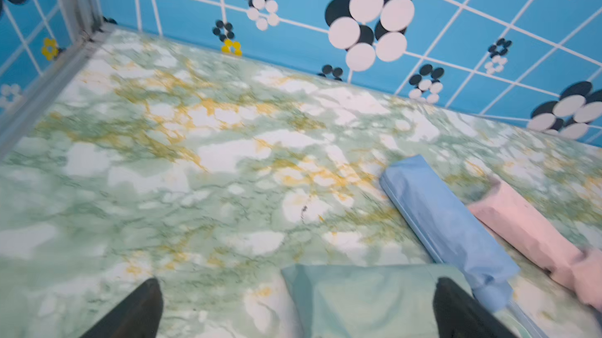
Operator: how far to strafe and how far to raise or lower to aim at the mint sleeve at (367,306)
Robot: 6.6 cm to the right; 14.8 cm down.
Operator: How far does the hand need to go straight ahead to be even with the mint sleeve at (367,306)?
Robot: About 9.3 cm.
